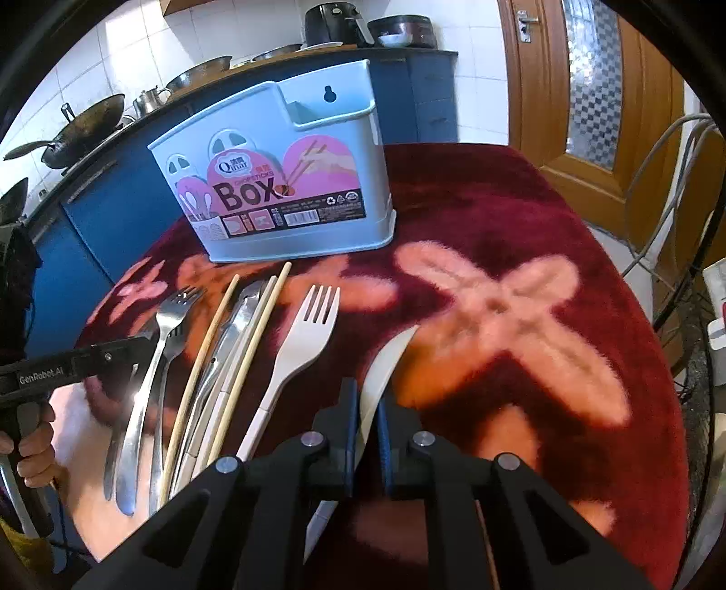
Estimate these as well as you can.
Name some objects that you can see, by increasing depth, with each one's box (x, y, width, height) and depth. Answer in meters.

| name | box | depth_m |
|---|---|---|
| wooden chopstick | [207, 262, 85, 203] | 0.112 |
| wooden chopstick | [157, 274, 83, 235] | 0.122 |
| wooden chopstick | [192, 276, 85, 201] | 0.138 |
| white fork | [236, 285, 104, 176] | 0.153 |
| metal fork | [148, 321, 39, 195] | 0.170 |
| blue cabinet | [370, 58, 49, 86] | 0.762 |

